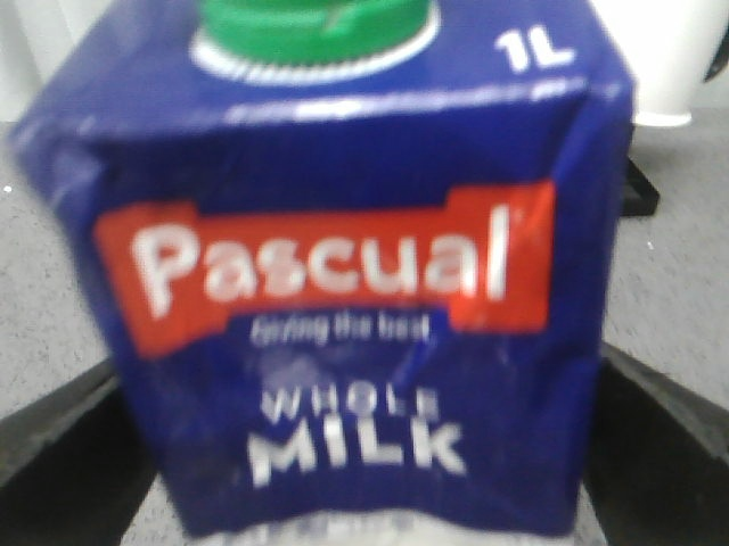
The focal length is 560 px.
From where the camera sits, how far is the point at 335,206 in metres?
0.062

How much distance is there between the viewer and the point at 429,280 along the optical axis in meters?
0.067

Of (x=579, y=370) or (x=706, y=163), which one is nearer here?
(x=579, y=370)

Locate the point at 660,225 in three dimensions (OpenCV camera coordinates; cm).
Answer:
(19.5, -1.5, 37.2)

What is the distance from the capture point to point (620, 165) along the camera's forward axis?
0.203ft

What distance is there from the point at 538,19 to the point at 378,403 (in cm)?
5.4

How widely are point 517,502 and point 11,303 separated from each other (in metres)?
0.335

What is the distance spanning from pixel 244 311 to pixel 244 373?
0.010m

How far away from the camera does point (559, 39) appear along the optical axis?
0.225 feet

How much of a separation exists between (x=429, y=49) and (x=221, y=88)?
25 millimetres

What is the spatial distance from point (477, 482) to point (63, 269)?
1.118 ft

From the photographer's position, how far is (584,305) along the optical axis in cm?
6.9

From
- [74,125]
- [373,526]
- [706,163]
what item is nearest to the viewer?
[74,125]

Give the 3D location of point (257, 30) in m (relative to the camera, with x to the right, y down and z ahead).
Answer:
(-0.012, -0.025, 0.064)

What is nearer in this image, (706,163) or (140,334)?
(140,334)

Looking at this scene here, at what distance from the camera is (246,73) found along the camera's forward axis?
6.4 cm

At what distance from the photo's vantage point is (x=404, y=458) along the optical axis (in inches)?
3.17

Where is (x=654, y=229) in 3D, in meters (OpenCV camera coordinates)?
(0.190, -0.012, 0.370)

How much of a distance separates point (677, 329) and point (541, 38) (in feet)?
0.918

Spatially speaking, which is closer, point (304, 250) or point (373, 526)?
point (304, 250)

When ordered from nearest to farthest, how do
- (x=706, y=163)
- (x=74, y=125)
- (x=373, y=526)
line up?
(x=74, y=125) < (x=373, y=526) < (x=706, y=163)

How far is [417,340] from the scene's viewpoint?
0.233 ft

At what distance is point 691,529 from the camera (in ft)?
0.227
